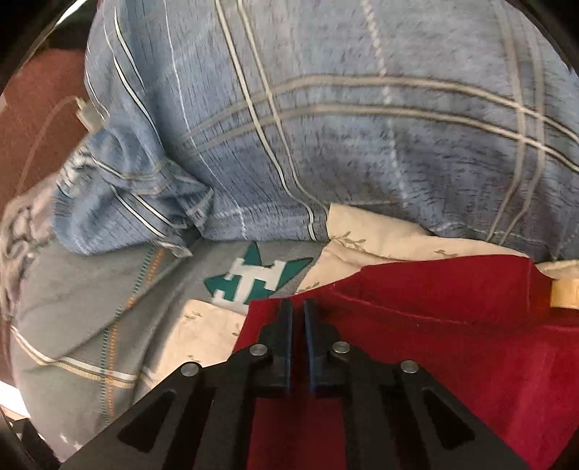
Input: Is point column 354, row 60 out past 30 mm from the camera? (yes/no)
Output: Yes.
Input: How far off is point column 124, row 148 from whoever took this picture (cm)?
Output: Somewhere near 15.9 cm.
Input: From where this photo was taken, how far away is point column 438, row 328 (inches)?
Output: Depth: 3.5 in.
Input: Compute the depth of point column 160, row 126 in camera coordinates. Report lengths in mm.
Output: Looks like 151 mm.
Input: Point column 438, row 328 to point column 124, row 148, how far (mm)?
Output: Best guess: 287 mm.
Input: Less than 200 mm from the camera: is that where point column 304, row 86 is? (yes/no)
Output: Yes.
